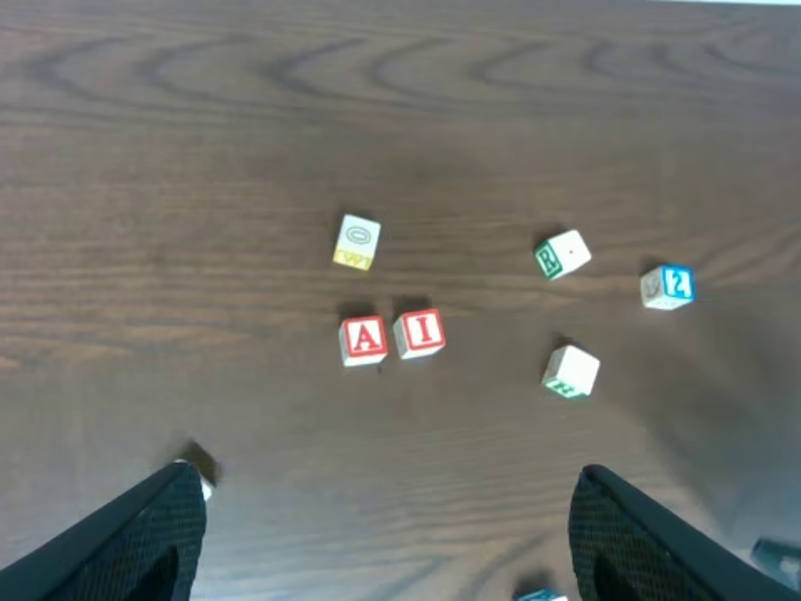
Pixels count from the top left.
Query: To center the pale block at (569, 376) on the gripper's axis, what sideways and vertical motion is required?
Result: Move 5.7 inches right and 6.6 inches down.
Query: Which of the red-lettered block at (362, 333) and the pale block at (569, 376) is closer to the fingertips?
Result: The answer is the red-lettered block.
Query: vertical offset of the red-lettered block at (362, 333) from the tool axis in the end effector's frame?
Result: Shift 5.0 inches down.
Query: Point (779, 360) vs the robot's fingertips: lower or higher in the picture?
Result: In the picture, point (779, 360) appears higher than the robot's fingertips.
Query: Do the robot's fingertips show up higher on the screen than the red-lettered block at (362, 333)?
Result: No.
